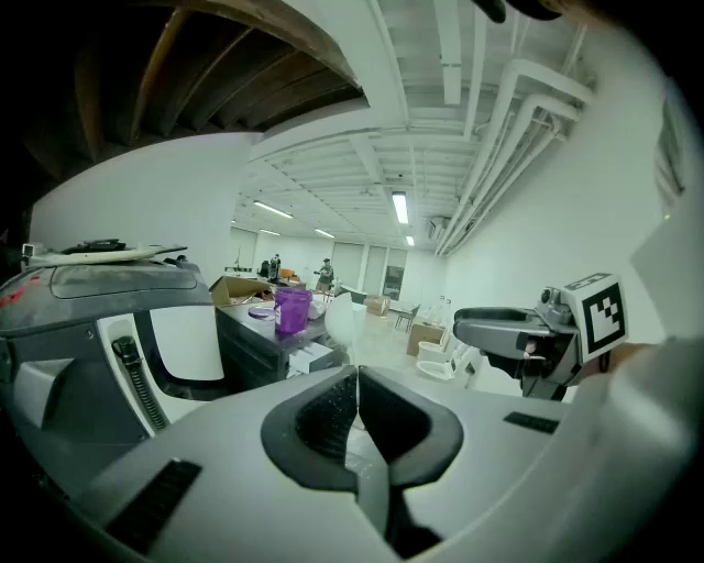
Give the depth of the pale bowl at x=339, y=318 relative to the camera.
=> It's about 0.13 meters away.
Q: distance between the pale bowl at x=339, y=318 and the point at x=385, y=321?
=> My estimate is 5.11 meters.
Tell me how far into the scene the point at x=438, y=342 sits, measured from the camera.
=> It's 2.81 meters away.
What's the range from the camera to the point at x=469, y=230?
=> The depth is 2.78 meters.
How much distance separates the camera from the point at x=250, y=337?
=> 0.59 meters or so.
